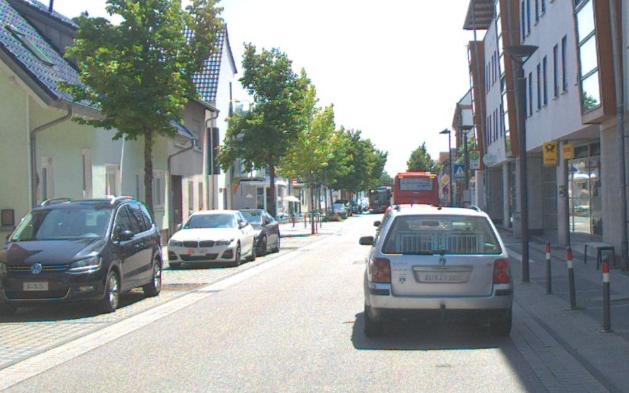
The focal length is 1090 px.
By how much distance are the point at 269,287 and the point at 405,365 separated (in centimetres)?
1052

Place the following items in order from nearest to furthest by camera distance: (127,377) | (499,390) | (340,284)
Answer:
(499,390), (127,377), (340,284)

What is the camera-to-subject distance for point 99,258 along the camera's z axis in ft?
55.4

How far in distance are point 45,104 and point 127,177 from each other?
10.3 meters

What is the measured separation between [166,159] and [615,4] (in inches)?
995

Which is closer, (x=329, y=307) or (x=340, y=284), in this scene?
(x=329, y=307)

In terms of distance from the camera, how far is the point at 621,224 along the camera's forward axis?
22.4 meters

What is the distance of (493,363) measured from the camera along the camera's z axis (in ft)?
33.3

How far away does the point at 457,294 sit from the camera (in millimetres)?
11607

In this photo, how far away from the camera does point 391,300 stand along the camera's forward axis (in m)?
11.6

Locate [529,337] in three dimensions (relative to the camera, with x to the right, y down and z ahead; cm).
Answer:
(240, 151, 1202)

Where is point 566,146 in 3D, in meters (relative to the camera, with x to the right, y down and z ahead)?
(7.48, -1.42, 31.76)

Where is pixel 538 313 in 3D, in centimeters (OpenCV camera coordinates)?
(308, 153, 1471)

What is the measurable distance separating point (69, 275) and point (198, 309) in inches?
78.0

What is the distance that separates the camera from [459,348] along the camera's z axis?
11.2 metres

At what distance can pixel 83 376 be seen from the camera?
34.6 feet

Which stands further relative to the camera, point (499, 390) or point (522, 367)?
point (522, 367)

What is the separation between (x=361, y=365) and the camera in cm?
1023

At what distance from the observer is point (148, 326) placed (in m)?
15.0

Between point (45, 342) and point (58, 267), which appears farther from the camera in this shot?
point (58, 267)

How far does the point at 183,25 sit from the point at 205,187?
31242 millimetres

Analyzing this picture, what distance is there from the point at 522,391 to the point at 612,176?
15.5 metres

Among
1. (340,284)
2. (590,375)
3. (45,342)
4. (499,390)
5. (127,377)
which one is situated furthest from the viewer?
(340,284)
